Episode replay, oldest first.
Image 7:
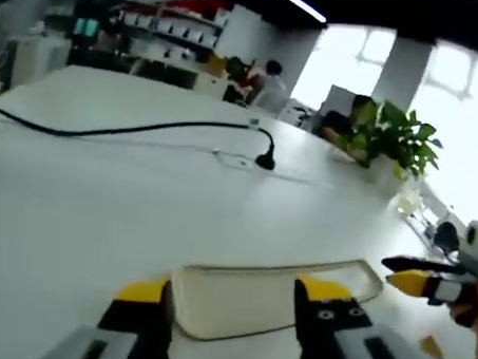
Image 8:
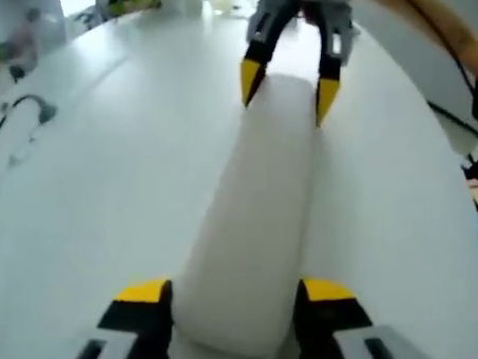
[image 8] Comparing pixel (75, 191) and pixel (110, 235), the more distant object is pixel (75, 191).
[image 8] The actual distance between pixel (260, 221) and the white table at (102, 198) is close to 12.9 centimetres.
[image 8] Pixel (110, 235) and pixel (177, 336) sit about 8.5 centimetres from each other.
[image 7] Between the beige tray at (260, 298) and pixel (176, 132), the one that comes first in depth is the beige tray at (260, 298).
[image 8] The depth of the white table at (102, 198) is 15.4 centimetres.
